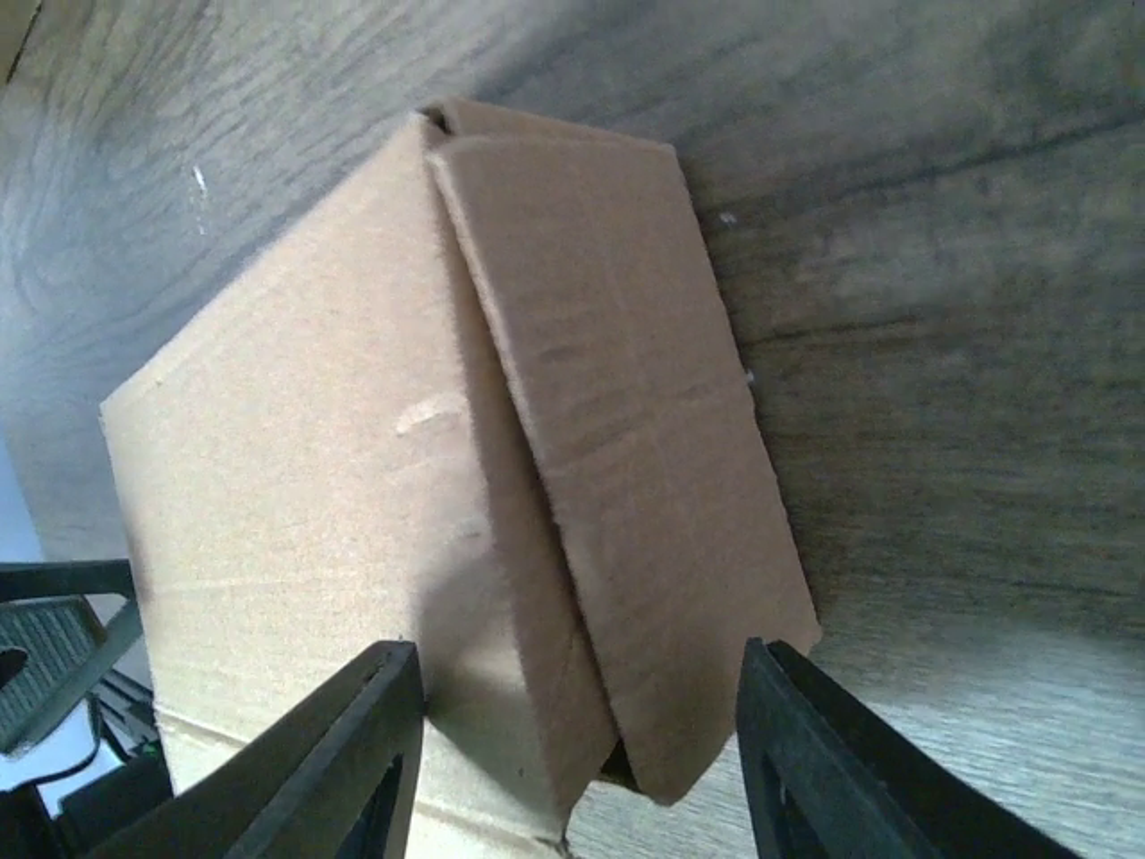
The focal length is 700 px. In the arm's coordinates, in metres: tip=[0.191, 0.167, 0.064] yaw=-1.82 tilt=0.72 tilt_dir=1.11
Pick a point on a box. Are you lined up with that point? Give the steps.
Box: pixel (455, 428)
Going straight down, the gripper lands at: (580, 681)
Offset right in the image: about -0.012 m
Offset up in the image: about 0.036 m
Image right, in the arm's axes = (cos(yaw), sin(yaw)) = (cos(-1.82), sin(-1.82)) = (-0.247, -0.969)
Image up, in the arm's axes = (-sin(yaw), cos(yaw)) = (0.969, -0.247)
Move = offset right * image right + offset up * image up = -0.012 * (-0.247, -0.969) + 0.036 * (0.969, -0.247) = (0.038, 0.003) m
Target = tip + move = (0.191, 0.167) + (0.038, 0.003) = (0.229, 0.170) m
Length of the move = sqrt(0.038^2 + 0.003^2) = 0.038 m
Lined up (within 0.02 m)? 0.038 >= 0.02, so no
